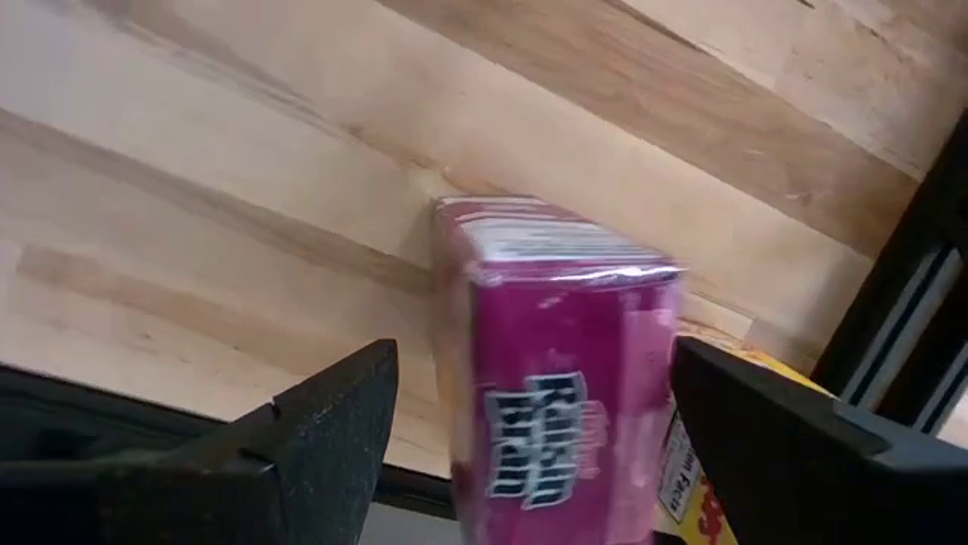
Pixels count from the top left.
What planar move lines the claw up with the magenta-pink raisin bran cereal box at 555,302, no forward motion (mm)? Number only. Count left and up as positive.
-1, 18
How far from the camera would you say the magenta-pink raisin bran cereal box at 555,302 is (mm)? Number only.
92
